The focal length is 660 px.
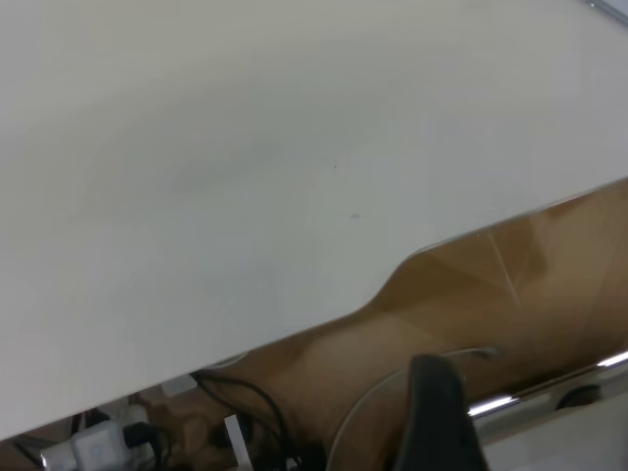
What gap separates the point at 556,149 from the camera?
17.74 inches

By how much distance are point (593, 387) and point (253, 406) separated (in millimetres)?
584

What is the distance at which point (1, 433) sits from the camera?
411 mm

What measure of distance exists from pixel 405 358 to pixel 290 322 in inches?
32.79

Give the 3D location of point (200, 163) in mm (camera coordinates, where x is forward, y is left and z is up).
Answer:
(439, 75, 47)

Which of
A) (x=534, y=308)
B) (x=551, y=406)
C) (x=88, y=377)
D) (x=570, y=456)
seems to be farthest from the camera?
(x=534, y=308)

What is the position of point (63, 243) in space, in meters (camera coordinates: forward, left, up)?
(0.428, 0.160, -0.005)

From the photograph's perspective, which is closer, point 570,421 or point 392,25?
point 392,25

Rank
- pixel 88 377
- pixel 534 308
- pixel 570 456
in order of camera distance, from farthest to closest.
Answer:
pixel 534 308, pixel 570 456, pixel 88 377

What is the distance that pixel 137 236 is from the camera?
431mm

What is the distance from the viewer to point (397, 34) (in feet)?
1.503

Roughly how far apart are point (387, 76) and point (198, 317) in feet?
0.674

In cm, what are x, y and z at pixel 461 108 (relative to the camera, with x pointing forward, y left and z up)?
(45.3, -10.0, 8.7)

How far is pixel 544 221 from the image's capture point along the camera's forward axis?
4.114 feet

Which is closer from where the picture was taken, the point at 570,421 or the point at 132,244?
the point at 132,244

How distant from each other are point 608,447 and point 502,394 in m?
0.556

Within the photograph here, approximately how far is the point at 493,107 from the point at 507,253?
2.741 feet

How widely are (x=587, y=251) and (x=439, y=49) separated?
3.023 ft

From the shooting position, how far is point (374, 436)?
3.942 feet

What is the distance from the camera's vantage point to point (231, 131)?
443mm

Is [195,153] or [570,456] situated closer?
[195,153]

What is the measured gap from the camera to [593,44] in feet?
1.519

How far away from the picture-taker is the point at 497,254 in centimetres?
124.3
